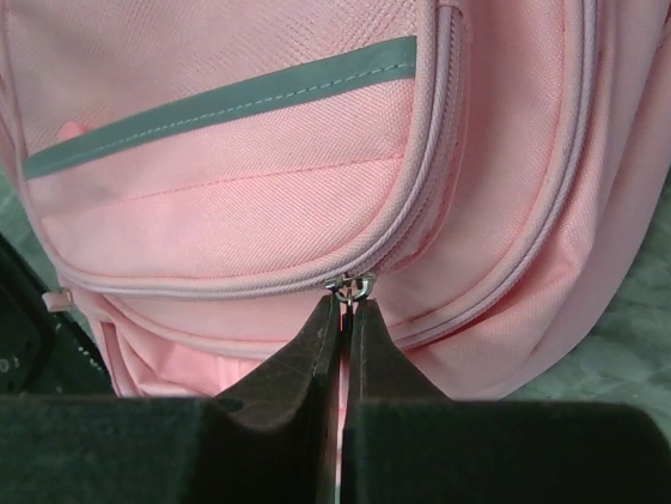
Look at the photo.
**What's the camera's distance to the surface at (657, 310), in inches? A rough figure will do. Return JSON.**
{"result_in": 7}

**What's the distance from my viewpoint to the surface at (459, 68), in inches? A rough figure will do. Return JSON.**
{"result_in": 5}

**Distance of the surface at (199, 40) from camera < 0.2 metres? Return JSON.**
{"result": true}

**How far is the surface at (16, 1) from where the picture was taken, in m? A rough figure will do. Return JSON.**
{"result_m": 0.23}

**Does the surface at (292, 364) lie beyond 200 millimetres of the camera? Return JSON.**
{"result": false}

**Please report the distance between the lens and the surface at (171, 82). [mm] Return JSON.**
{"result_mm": 183}

